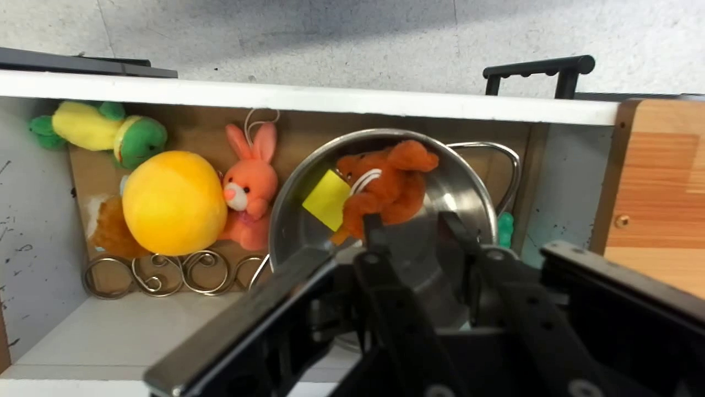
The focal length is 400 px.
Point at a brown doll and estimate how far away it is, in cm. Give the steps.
Location: (383, 174)
Endpoints: (379, 151), (398, 223)
Apparent size = sqrt((398 - 379)**2 + (223 - 151)**2) = 74 px
Physical size ~ 4.0 cm
Distance from the camera = focal length * physical size / apparent size = 400 * 4.0 / 74 = 21.6 cm
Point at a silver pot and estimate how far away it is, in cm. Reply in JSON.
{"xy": [456, 191], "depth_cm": 25.7}
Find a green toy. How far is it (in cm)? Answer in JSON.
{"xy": [89, 124], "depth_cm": 24.4}
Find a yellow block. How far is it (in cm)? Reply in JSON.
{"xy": [324, 202], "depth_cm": 24.7}
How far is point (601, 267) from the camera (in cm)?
12.0
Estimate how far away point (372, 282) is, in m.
0.107
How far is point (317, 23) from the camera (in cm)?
73.4
